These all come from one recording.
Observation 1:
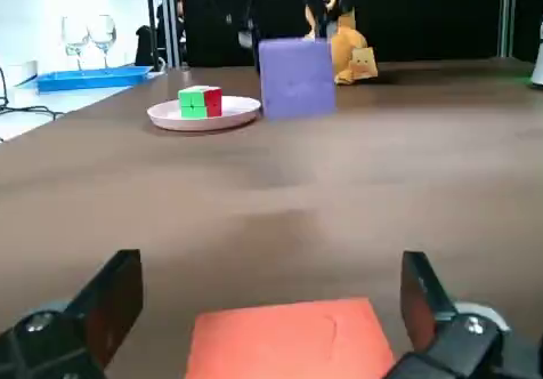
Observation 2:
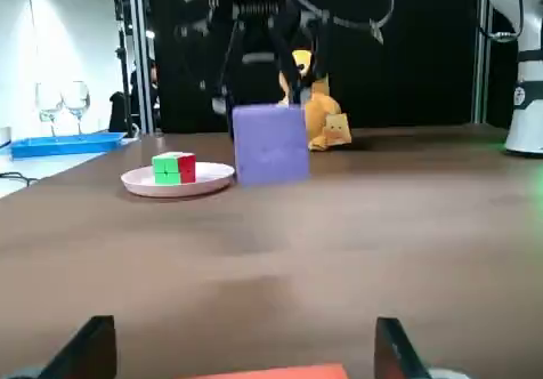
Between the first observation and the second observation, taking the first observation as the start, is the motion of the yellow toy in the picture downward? Yes.
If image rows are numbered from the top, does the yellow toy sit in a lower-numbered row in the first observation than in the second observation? Yes.
